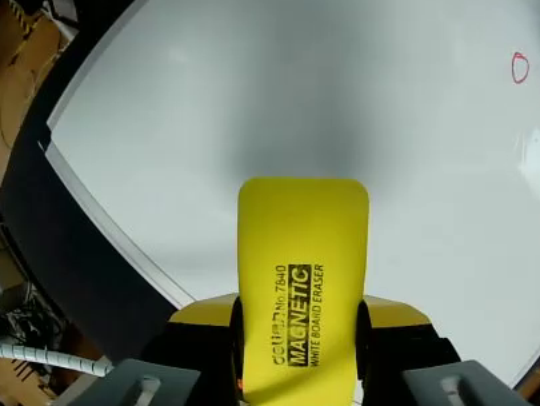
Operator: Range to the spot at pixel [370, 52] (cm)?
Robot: 18
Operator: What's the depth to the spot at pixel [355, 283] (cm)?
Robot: 9
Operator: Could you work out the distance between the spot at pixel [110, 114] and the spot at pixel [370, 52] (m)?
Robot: 0.22
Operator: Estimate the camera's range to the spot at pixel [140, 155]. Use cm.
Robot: 20
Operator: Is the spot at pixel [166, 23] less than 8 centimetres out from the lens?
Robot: No
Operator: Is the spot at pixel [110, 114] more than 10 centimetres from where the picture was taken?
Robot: Yes
